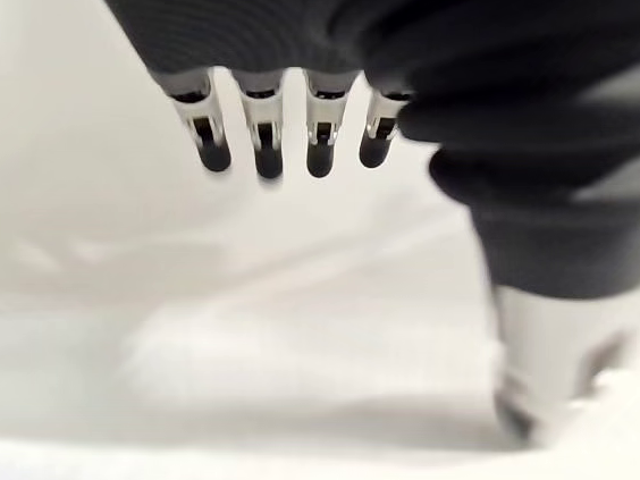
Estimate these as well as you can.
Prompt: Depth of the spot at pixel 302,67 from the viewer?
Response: It's roughly 8.6cm from the lens.

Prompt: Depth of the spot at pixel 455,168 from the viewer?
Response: It's roughly 7.2cm from the lens.

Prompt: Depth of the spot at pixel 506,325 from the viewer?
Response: It's roughly 12.4cm from the lens.

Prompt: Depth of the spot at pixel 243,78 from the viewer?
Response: It's roughly 13.9cm from the lens.

